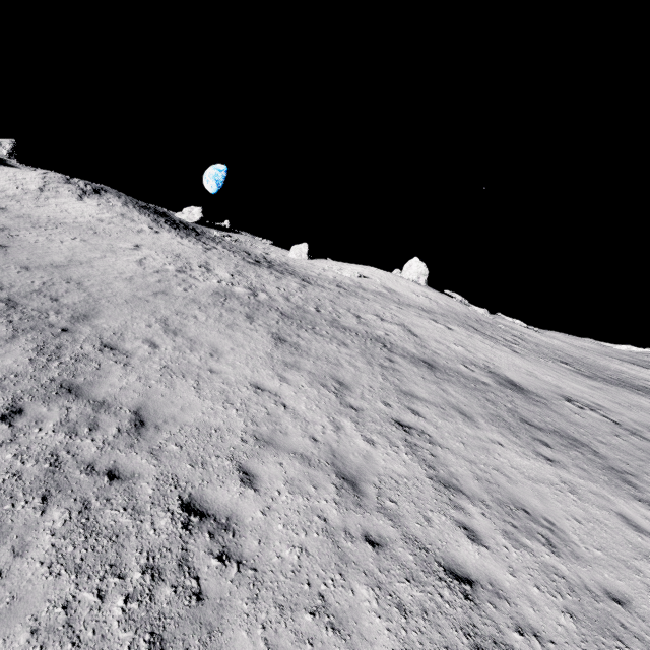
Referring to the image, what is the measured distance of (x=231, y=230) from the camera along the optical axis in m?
49.5

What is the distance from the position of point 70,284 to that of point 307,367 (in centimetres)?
942

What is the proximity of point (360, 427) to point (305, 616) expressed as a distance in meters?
4.68

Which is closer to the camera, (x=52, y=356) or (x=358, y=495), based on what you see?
(x=358, y=495)

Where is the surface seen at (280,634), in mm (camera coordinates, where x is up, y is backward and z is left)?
(-3444, -3619, 492)

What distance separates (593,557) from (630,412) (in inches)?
513

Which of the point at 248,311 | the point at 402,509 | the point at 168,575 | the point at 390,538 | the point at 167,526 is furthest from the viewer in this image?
the point at 248,311

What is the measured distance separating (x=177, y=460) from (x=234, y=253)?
28473mm

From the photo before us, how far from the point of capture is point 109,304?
11461 millimetres

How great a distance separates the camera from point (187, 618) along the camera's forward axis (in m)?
3.52

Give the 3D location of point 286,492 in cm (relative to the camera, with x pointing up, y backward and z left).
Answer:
(-290, -563, 66)

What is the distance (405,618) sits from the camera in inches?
164

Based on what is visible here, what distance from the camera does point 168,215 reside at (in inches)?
1551

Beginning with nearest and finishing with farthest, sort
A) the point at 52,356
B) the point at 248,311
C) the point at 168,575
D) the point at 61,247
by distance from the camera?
the point at 168,575 < the point at 52,356 < the point at 248,311 < the point at 61,247

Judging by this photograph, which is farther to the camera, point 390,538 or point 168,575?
point 390,538

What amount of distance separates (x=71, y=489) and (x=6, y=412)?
2.27 m

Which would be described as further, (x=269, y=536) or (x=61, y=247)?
(x=61, y=247)

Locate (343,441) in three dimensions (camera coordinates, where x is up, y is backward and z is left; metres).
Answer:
(-2.71, -7.56, -0.44)

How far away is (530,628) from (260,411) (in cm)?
587

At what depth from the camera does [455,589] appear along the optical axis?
4.73 metres

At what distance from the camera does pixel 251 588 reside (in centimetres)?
399

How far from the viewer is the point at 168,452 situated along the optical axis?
5750 mm

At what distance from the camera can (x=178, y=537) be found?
4.34 metres
